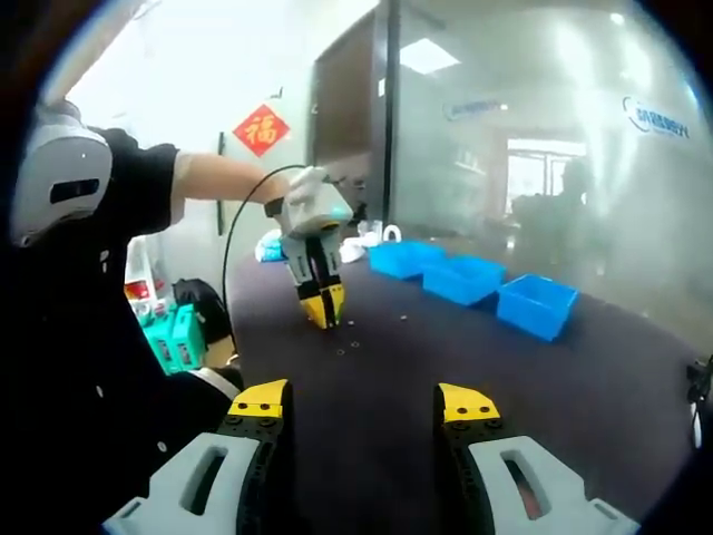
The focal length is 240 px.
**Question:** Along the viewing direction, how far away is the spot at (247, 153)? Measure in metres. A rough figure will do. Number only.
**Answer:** 1.43

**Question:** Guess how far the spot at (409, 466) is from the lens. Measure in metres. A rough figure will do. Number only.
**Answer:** 0.13

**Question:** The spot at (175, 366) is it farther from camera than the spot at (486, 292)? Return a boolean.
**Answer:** True

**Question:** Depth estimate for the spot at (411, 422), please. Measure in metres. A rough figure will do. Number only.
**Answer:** 0.17

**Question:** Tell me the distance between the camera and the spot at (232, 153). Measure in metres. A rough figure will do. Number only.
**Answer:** 1.37

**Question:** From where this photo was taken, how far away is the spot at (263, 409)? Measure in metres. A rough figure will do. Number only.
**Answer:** 0.08

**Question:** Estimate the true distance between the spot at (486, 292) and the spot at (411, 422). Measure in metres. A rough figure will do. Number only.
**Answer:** 0.31

